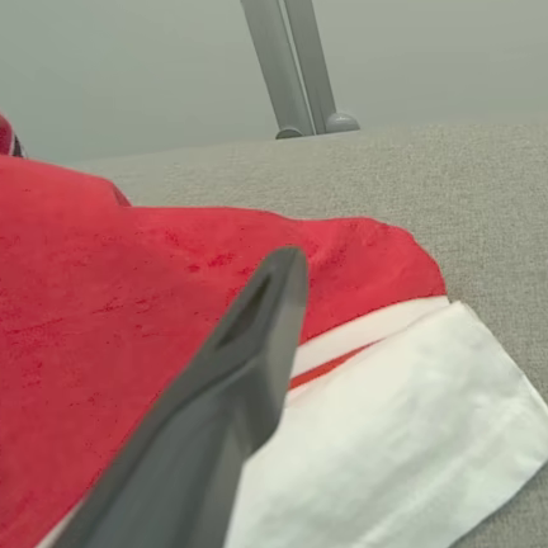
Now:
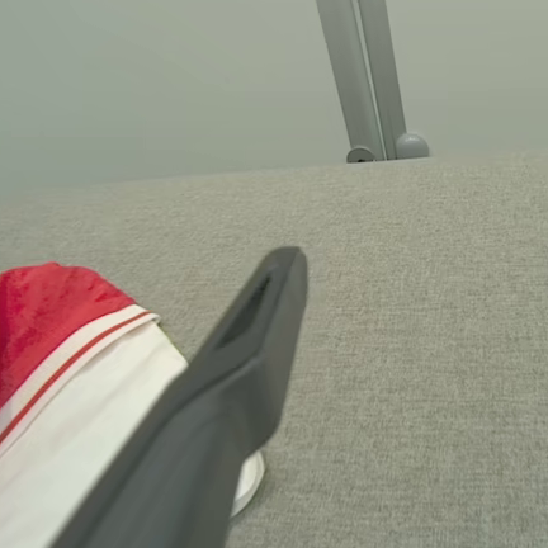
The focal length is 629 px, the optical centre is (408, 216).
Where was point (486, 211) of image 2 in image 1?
[396, 181]
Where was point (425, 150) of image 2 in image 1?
[354, 128]
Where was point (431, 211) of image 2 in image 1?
[340, 183]
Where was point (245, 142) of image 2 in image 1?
[168, 128]
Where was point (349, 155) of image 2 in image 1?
[277, 135]
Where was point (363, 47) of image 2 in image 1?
[286, 25]
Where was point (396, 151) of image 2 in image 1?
[325, 130]
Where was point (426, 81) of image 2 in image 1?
[354, 59]
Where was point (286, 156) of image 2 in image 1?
[212, 141]
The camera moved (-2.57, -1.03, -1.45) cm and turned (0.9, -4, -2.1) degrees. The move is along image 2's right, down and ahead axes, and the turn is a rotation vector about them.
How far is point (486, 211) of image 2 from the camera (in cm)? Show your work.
Same point in image 1: (396, 181)
Lens distortion: small
Without the rotation = (396, 181) rotated by (-0.9, 4, 2.1) degrees = (441, 191)
Disparity in x = 441 − 486 = -45 px
Pixels from centre = 441 − 408 = 33 px
Depth = (focal length × move right − pixels from centre × move ahead) / disparity = (629 × (-2.57) − 33 × (-1.45)) / (-45) = (-1616.53 − (-47.85)) / (-45) = -1568.68 / (-45) = 34.9 cm
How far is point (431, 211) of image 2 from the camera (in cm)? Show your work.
Same point in image 1: (340, 183)
Lens distortion: small
Without the rotation = (340, 183) rotated by (-0.9, 4, 2.1) degrees = (385, 191)
Disparity in x = 385 − 431 = -46 px
Pixels from centre = 385 − 408 = -23 px
Depth = (focal length × move right − pixels from centre × move ahead) / disparity = (629 × (-2.57) − (-23) × (-1.45)) / (-46) = (-1616.53 − 33.35) / (-46) = -1649.88 / (-46) = 35.9 cm
